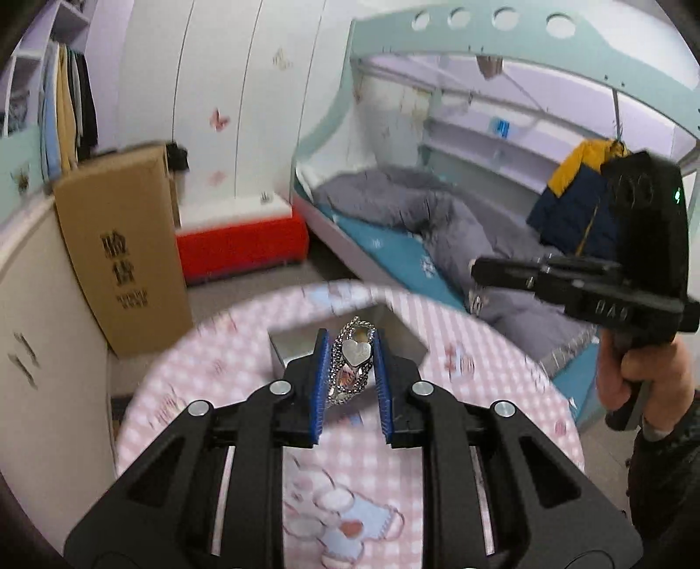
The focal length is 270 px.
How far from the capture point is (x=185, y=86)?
98.9cm

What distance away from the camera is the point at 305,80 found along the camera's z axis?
134.6 cm

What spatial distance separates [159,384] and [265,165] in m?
1.57

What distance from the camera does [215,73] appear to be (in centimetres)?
103.9

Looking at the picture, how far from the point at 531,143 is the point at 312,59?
4.997 feet

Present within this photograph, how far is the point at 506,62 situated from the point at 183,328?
2602 mm

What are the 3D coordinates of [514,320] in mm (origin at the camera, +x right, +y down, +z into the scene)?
(480, 149, 685)

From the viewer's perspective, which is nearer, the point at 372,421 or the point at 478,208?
the point at 372,421

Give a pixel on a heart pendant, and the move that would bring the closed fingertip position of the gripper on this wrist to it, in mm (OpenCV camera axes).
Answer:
(355, 352), offset (2, 4, -7)

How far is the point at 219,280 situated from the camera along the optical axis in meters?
1.45

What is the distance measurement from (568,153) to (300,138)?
1750 mm

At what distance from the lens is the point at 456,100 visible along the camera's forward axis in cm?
176.1

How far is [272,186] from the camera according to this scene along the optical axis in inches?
65.21

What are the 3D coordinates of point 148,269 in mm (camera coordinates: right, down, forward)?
(-764, -1, 802)

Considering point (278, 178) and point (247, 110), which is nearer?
point (247, 110)

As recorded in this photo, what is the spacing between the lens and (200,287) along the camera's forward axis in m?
1.37

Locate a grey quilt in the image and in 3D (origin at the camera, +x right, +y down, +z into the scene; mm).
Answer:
[437, 219], at (395, -234, 1193)

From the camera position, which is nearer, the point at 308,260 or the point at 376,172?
the point at 376,172

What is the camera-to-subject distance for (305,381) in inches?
3.36
